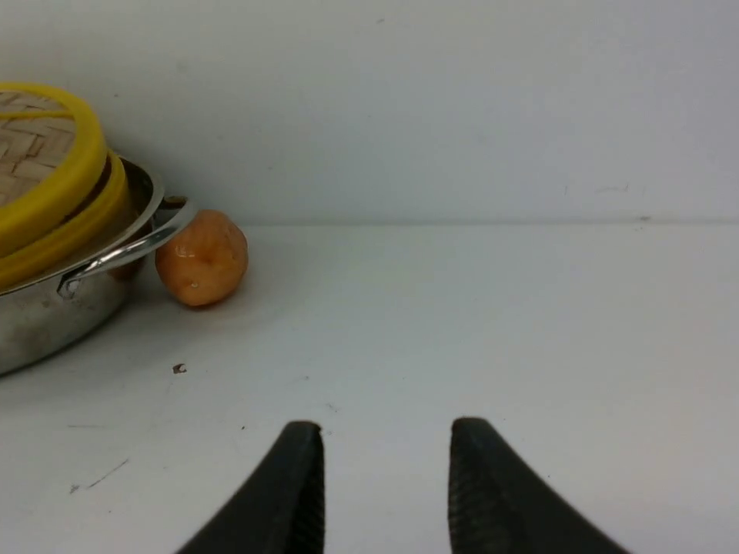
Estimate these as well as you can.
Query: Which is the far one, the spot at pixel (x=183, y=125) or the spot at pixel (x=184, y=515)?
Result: the spot at pixel (x=183, y=125)
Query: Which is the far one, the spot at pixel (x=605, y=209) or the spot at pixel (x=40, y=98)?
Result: the spot at pixel (x=605, y=209)
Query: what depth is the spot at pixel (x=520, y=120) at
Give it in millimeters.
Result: 562 mm
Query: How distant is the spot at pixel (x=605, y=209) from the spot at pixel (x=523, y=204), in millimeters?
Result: 69 mm
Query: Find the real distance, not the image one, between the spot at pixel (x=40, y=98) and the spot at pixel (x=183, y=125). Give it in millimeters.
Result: 123 mm
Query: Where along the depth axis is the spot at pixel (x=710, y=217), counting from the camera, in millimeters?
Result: 594 mm
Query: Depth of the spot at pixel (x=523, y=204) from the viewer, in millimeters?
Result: 603 mm
